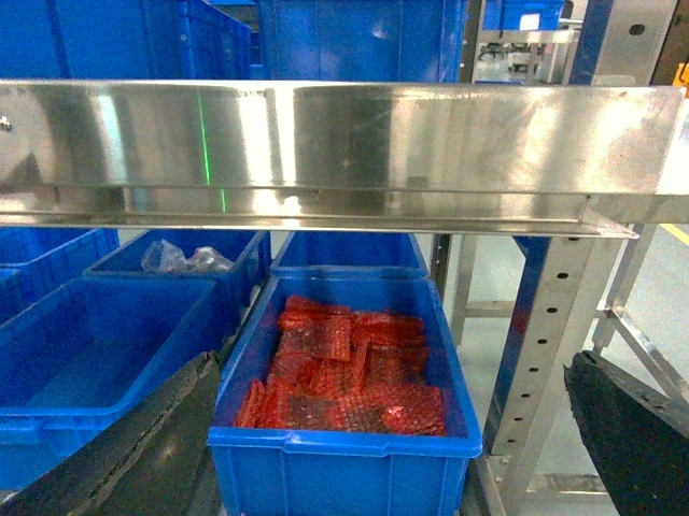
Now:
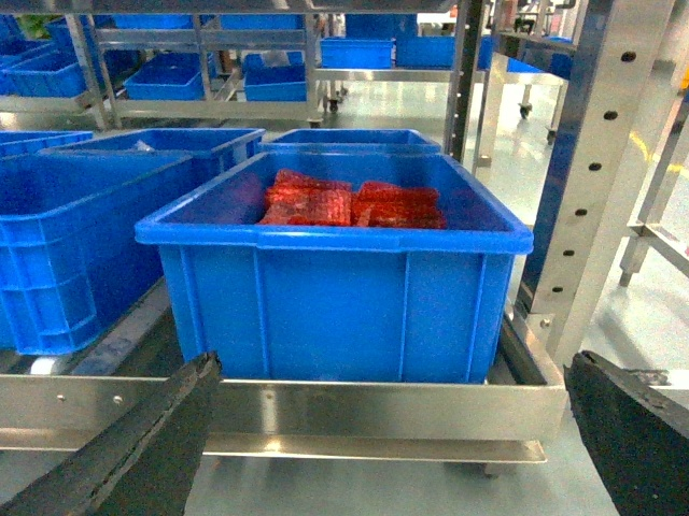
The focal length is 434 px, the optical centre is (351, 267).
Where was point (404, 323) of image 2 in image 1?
[390, 493]
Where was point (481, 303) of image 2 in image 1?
[447, 481]
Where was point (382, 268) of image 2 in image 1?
[374, 461]
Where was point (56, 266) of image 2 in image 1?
hidden
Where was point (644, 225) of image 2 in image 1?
[611, 309]
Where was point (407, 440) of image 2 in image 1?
out of view
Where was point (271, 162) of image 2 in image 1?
[283, 287]
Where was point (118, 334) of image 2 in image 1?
hidden
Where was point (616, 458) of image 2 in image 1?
on the gripper
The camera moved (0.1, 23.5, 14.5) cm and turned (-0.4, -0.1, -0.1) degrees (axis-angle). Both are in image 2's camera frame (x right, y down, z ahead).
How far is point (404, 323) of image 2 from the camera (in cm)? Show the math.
Match in image 1: (390, 493)
Lens distortion: small
Corrected for the turn = (390, 493) rotated by (0.4, 0.1, 0.1) degrees = (390, 489)
Shift in y = 489 - 323 = 166 px
Pixels from centre = 489 - 267 = 222 px
Depth = (focal length × move down - pixels from centre × move ahead) / shift = (434 × 23.5 - 222 × 14.5) / 166 = (10199 - 3219) / 166 = 6980 / 166 = 42.0 cm
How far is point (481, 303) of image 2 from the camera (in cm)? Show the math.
Match in image 1: (447, 481)
Lens distortion: small
Corrected for the turn = (447, 481) rotated by (0.4, 0.1, 0.1) degrees = (447, 477)
Shift in y = 477 - 303 = 174 px
Pixels from centre = 477 - 267 = 210 px
Depth = (focal length × move down - pixels from centre × move ahead) / shift = (434 × 23.5 - 210 × 14.5) / 174 = (10199 - 3045) / 174 = 7154 / 174 = 41.1 cm
